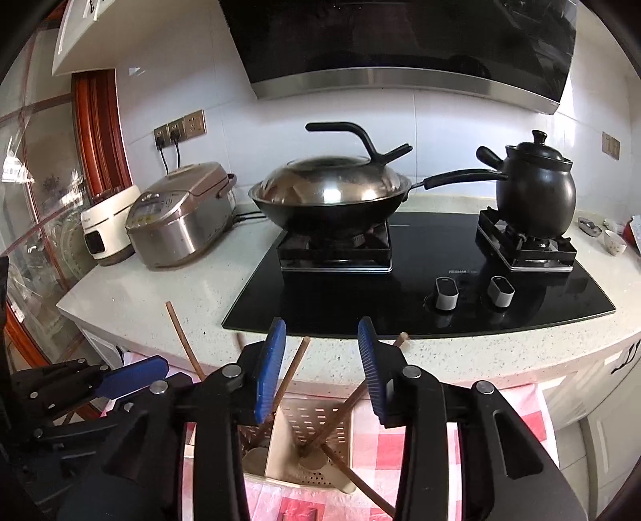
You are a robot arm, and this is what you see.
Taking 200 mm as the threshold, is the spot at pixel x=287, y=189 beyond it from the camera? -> Yes.
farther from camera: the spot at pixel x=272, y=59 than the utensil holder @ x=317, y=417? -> Yes.
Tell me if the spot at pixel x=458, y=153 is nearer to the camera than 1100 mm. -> Yes.
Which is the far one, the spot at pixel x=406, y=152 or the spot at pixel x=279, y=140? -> The spot at pixel x=279, y=140.
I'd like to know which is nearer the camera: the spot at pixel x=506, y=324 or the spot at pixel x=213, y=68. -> The spot at pixel x=506, y=324.
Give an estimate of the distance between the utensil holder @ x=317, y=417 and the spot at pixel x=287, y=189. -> 322 mm.
